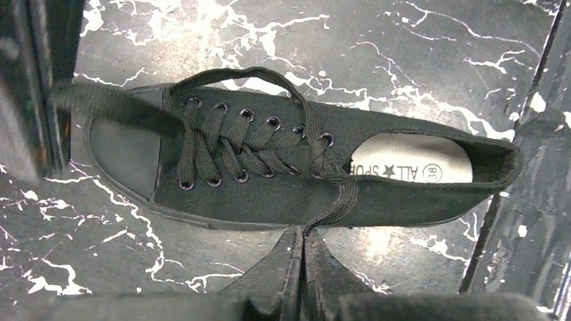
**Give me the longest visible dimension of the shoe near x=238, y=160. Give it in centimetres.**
24.0

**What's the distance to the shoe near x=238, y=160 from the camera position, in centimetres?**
19.5

